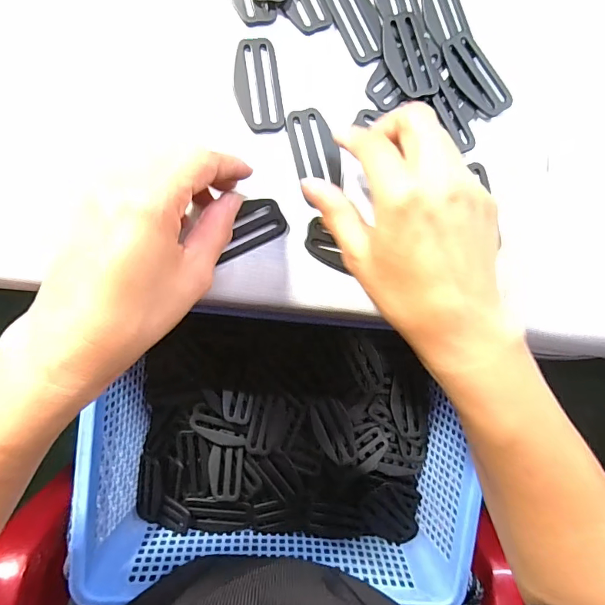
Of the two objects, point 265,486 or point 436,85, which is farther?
point 265,486

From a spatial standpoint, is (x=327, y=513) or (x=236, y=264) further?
(x=327, y=513)

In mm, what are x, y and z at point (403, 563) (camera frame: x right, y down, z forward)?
(89, 228, 382)

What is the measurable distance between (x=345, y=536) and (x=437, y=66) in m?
0.386

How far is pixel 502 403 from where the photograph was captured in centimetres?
20.5

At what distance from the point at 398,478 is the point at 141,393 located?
244 millimetres

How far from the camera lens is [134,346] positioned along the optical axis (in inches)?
7.40

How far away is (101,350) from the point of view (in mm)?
180

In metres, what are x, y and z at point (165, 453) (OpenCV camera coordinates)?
(-0.120, 0.132, 0.386)

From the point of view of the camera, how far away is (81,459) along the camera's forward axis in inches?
12.31

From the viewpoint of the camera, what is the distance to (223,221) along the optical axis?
222 mm

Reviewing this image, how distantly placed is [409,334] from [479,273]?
1.69 inches

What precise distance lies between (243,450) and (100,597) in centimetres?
14.0

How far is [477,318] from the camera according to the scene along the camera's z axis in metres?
0.194

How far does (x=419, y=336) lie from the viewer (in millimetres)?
203

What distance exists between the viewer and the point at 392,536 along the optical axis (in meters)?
0.397

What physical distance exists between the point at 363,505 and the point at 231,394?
0.157 meters

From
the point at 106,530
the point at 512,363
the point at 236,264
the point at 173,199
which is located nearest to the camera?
the point at 173,199

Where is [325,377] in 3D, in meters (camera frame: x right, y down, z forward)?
(0.021, 0.066, 0.384)

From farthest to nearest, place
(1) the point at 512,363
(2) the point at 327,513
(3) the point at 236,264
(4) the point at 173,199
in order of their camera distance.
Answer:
1. (2) the point at 327,513
2. (3) the point at 236,264
3. (1) the point at 512,363
4. (4) the point at 173,199

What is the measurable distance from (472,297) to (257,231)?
0.133 m

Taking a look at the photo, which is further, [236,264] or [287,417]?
[287,417]

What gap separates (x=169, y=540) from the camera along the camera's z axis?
0.380 m
